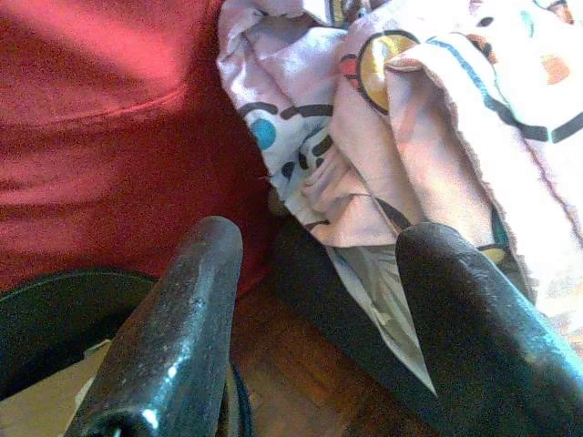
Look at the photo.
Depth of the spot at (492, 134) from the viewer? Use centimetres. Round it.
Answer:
26 centimetres
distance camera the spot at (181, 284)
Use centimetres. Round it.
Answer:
7 centimetres
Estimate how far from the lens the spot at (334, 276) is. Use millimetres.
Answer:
481 millimetres
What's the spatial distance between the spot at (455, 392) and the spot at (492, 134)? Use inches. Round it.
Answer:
10 inches
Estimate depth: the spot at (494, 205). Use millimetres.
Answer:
271 millimetres
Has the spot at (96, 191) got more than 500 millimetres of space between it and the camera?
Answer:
Nope
